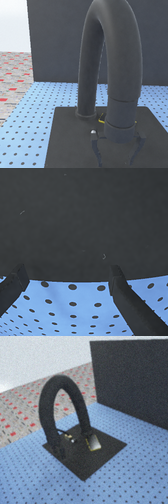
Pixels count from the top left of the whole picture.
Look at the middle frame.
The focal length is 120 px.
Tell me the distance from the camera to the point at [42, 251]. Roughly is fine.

Around 11 centimetres.

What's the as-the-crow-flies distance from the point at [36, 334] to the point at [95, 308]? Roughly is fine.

Around 18 centimetres.

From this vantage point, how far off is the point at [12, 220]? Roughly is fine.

Around 10 centimetres.

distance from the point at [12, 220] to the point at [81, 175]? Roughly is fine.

Around 8 centimetres.

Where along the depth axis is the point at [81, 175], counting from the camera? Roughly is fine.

Around 8 centimetres.

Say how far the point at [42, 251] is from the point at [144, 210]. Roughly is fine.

Around 10 centimetres.

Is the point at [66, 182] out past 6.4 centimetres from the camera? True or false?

True.

